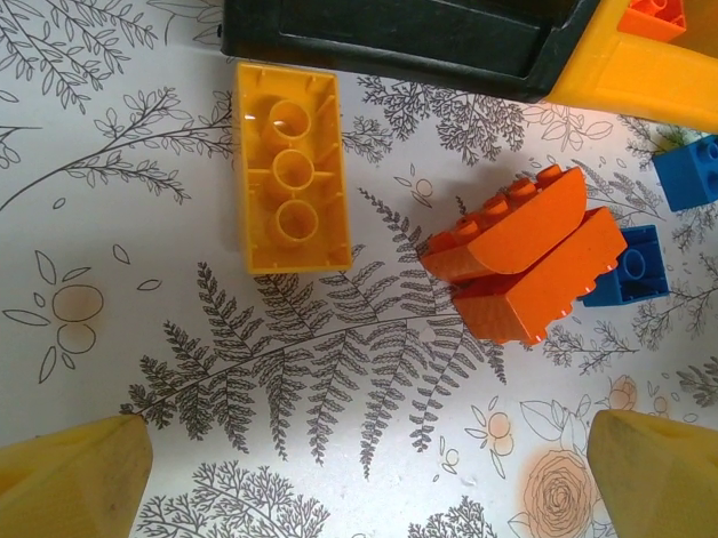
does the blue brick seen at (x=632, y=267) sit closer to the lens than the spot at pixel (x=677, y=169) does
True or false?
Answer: True.
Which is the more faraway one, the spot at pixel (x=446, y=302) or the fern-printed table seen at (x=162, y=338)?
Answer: The spot at pixel (x=446, y=302).
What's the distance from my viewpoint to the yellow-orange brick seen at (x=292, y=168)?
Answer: Around 14 cm.
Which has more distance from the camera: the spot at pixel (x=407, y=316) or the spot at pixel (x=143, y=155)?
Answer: The spot at pixel (x=407, y=316).
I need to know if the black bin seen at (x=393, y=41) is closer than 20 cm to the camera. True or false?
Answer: True.
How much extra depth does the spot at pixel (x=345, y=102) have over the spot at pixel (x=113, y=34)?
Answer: Around 3 cm.
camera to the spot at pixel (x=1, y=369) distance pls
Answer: Around 12 cm.
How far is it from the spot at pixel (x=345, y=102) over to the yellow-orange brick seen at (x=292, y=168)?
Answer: Around 5 cm.
